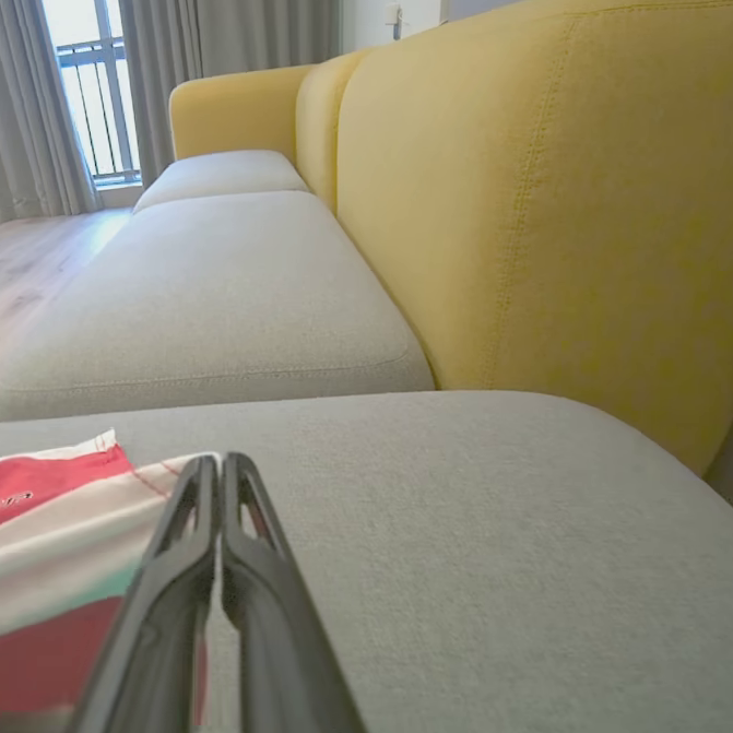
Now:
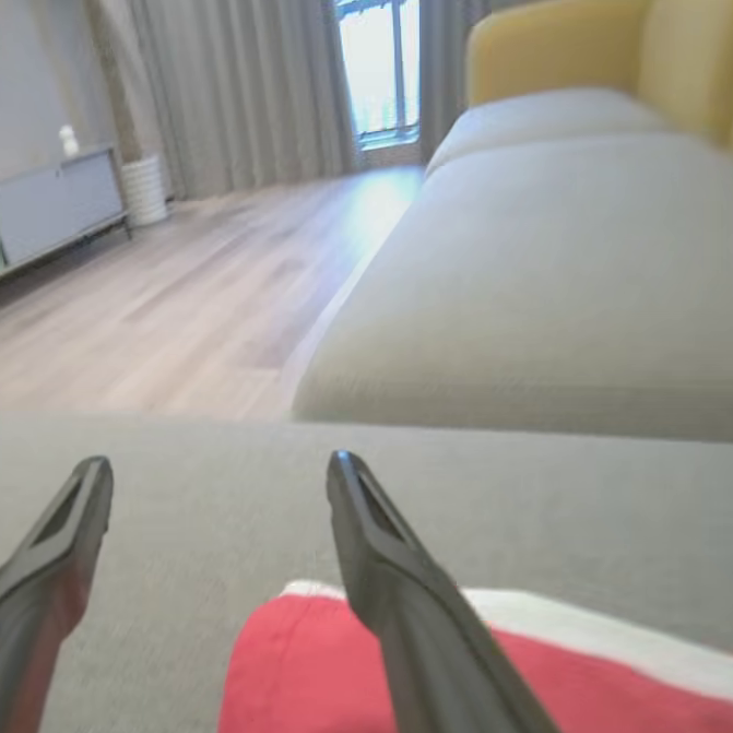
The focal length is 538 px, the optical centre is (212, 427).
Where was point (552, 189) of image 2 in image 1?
[196, 237]
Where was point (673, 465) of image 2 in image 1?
[179, 419]
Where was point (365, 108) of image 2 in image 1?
[95, 152]
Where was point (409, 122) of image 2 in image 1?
[135, 168]
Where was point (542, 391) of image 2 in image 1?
[150, 386]
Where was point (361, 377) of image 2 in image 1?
[27, 389]
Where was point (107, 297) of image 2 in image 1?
out of view
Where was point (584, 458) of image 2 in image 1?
[132, 421]
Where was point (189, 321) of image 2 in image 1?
out of view
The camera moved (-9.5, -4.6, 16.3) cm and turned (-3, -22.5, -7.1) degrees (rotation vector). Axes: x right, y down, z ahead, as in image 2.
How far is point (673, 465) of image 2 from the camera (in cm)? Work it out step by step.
In image 1: (179, 419)
Lens distortion: too large to triangulate
Depth by eye ≈ 28.7 cm
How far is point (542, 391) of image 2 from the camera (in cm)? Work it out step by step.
In image 1: (150, 386)
Lens distortion: small
Without the rotation = (150, 386) rotated by (3, 22.5, 7.1) degrees = (373, 361)
Shift in x = 373 − 542 = -169 px
Pixels from centre = 373 − 212 = 161 px
Depth = (focal length × move right − pixels from centre × move ahead) ÷ shift = (538 × (-9.5) − 161 × 16.3) ÷ (-169) = (-5111 − 2624.3) ÷ (-169) = -7735.3 ÷ (-169) = 45.8 cm
